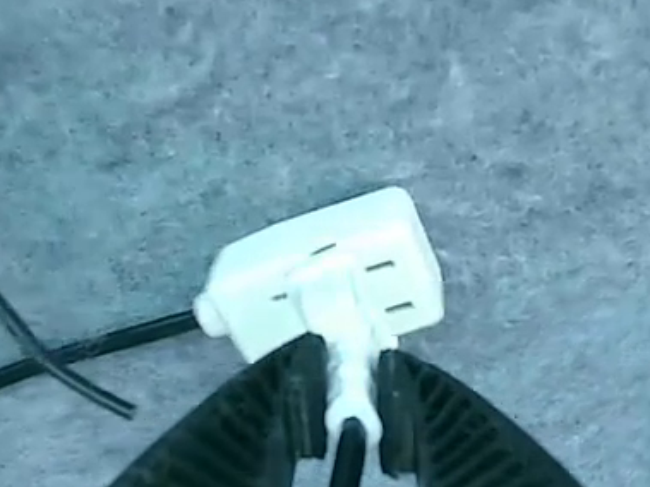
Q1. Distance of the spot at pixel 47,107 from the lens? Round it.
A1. The spot at pixel 47,107 sits about 18 cm away.

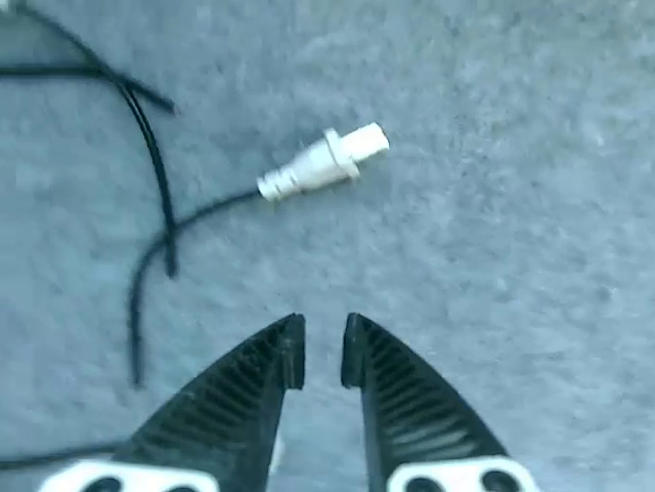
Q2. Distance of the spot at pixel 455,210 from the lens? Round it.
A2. The spot at pixel 455,210 sits about 19 cm away.

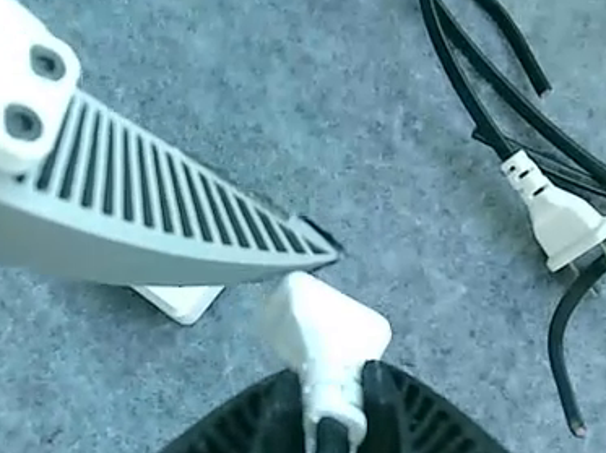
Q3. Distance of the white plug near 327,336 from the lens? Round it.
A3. The white plug near 327,336 sits about 13 cm away.

